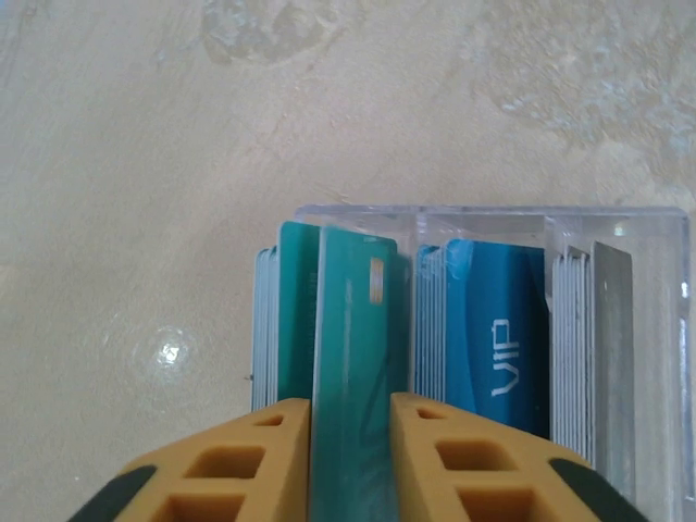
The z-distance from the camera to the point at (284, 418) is 0.080 m.
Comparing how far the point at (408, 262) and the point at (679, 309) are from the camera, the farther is the point at (679, 309).
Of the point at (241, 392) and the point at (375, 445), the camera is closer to the point at (375, 445).
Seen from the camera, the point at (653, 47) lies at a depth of 0.151 m.
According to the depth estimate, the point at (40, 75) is 0.232 m from the camera.
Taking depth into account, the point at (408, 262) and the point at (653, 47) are 0.127 m apart.
